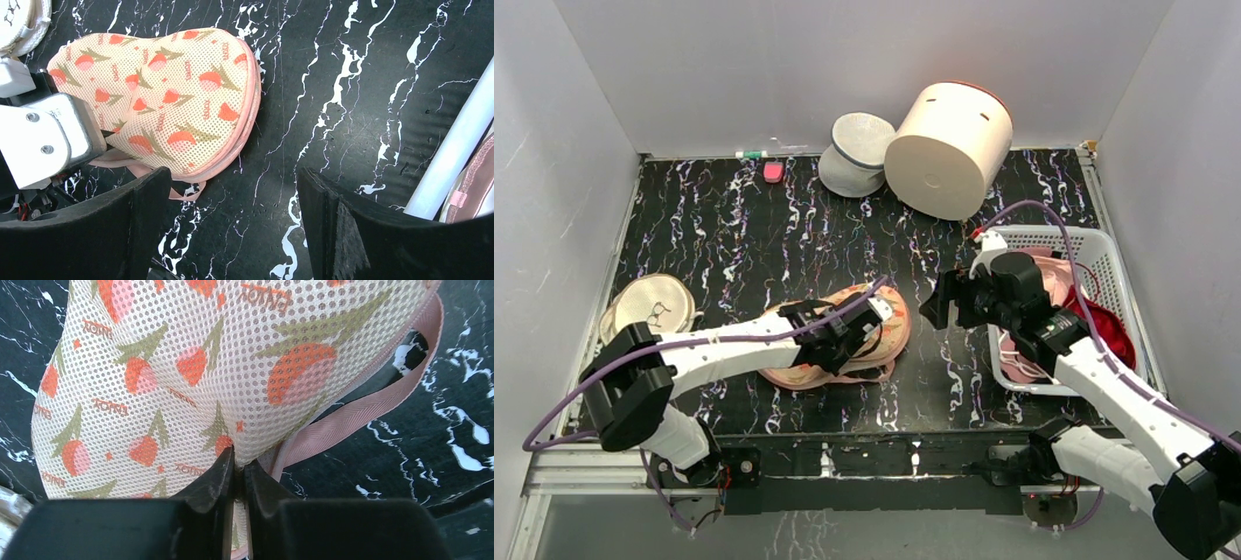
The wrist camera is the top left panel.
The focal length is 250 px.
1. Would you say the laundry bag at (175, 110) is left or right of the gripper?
left
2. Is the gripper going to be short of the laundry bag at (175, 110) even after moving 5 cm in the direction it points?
yes
